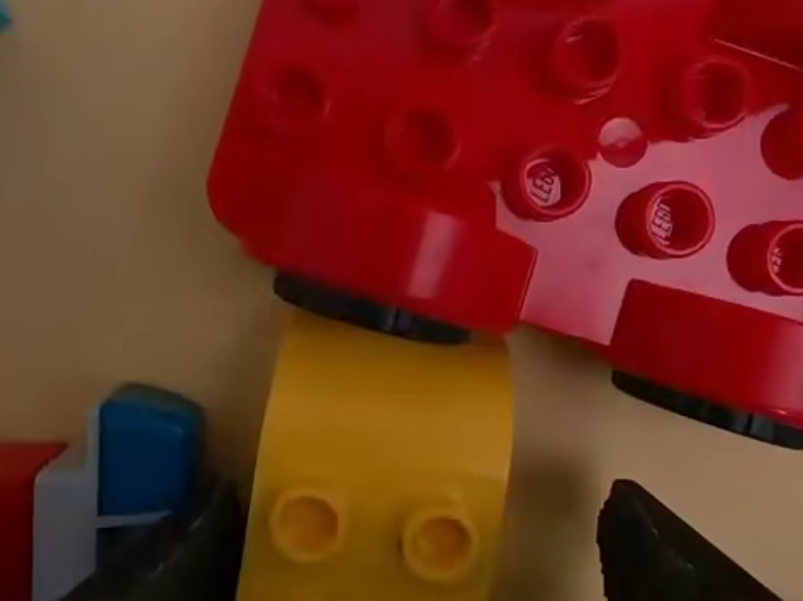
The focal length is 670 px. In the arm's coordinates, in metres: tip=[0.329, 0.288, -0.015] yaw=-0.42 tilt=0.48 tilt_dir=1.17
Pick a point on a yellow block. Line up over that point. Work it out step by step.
Yellow block: pixel (365, 518)
Spot straight below the gripper: (416, 518)
Offset right in the image ≈ -0.007 m
Offset up in the image ≈ 0.006 m
Image right, in the arm's axes = (cos(yaw), sin(yaw)) = (cos(-0.42), sin(-0.42)) = (0.913, -0.408)
Image up, in the arm's axes = (-sin(yaw), cos(yaw)) = (0.408, 0.913)
Move = offset right × image right + offset up × image up = -0.007 × (0.913, -0.408) + 0.006 × (0.408, 0.913) = (-0.004, 0.008) m
New position = tip + move = (0.329, 0.288) + (-0.004, 0.008) = (0.325, 0.296) m
Distance to move = √((-0.004)² + 0.008²) = 0.009 m
Lined up before the move (within 0.02 m)? 0.009 < 0.02, so yes
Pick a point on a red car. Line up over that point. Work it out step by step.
Red car: pixel (620, 143)
Spot straight below the gripper: (416, 518)
Offset right in the image ≈ 0.025 m
Offset up in the image ≈ 0.051 m
Image right, in the arm's axes = (cos(yaw), sin(yaw)) = (cos(-0.42), sin(-0.42)) = (0.913, -0.408)
Image up, in the arm's axes = (-sin(yaw), cos(yaw)) = (0.408, 0.913)
Move = offset right × image right + offset up × image up = 0.025 × (0.913, -0.408) + 0.051 × (0.408, 0.913) = (0.044, 0.036) m
New position = tip + move = (0.329, 0.288) + (0.044, 0.036) = (0.373, 0.324) m
Distance to move = √(0.044² + 0.036²) = 0.057 m
Lined up before the move (within 0.02 m)? 0.057 ≥ 0.02, so no
